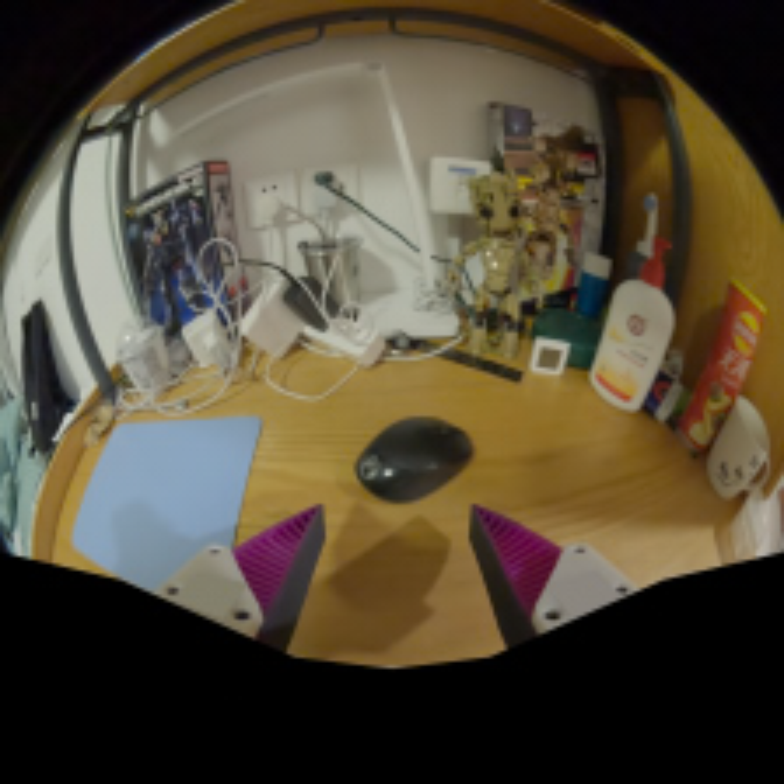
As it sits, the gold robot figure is 21.8 cm tall.
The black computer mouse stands 3.4 cm high.
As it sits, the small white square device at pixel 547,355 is 4.0 cm tall.
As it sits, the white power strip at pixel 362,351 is 3.6 cm tall.
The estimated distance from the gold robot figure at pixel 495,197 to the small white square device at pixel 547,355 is 20.6 cm.
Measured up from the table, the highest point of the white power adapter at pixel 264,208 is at 21.7 cm.
